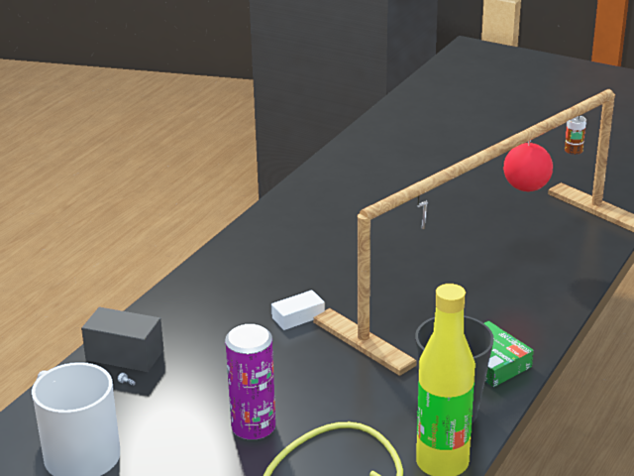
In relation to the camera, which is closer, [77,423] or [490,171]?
[77,423]

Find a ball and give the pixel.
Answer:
(528, 167)

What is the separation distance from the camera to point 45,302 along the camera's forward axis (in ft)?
9.477

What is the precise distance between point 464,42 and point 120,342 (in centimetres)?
118.0

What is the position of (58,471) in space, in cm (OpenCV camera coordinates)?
(-29.1, 26.3, 140.3)

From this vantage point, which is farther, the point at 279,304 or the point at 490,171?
the point at 490,171

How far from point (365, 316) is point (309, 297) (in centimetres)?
11.3

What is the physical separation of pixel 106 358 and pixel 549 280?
620 millimetres

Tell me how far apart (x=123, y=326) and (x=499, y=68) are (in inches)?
42.38

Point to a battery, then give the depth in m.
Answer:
(575, 135), 1.772 m

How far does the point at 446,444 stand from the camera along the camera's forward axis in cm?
137.4

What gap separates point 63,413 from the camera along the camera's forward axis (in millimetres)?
1353

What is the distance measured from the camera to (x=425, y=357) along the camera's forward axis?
134.1 centimetres

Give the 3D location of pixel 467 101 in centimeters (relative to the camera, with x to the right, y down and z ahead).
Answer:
(27.0, -24.5, 223.8)

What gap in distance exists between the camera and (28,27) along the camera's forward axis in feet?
13.226

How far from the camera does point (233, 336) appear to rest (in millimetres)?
1408

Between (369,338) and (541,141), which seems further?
(541,141)

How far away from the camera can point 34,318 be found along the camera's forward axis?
9.299 ft

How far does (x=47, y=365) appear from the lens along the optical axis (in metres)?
2.684
